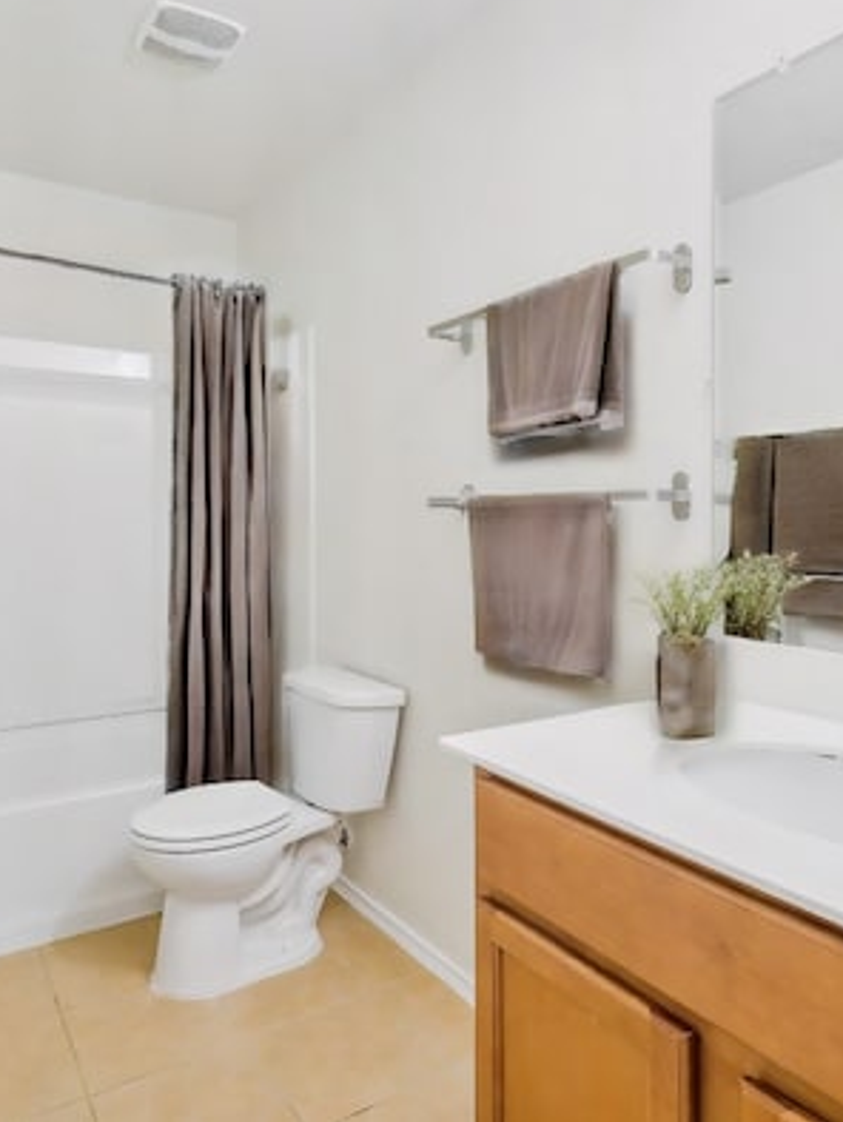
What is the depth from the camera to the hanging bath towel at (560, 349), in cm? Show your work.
Edges: (613, 263), (492, 435)
Actual size across the view: about 43.9 cm
Apparent size = sqrt((613 - 492)^2 + (435 - 263)^2) = 210 px
Focal length: about 790 px
Depth = focal length * actual size / apparent size = 790 * 43.9 / 210 = 165.1 cm
